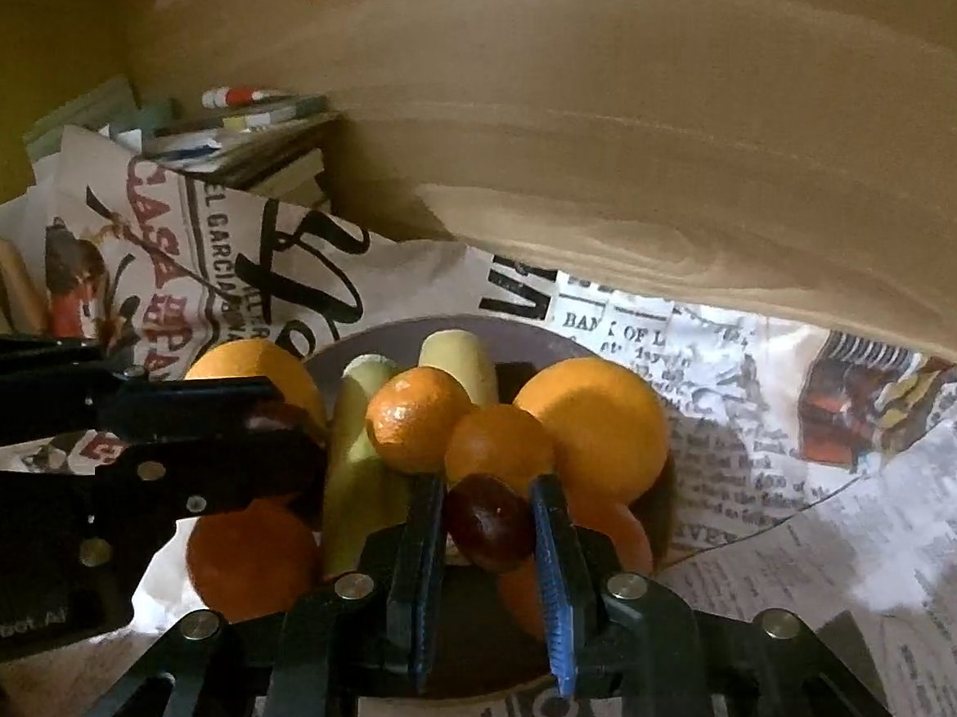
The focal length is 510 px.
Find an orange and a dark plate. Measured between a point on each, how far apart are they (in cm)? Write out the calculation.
Orange: at (604, 418), depth: about 17.2 cm
Dark plate: at (486, 655), depth: about 14.6 cm
Gap in the image plane: about 8.6 cm
Depth gap = 17.2 - 14.6 = 2.6 cm
Distance = sqrt(gap in the image plane^2 + depth gap^2) = sqrt(8.6^2 + 2.6^2) = 9.0 cm
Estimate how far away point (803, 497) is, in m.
0.200
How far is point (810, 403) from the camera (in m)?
0.242
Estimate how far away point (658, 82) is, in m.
0.212
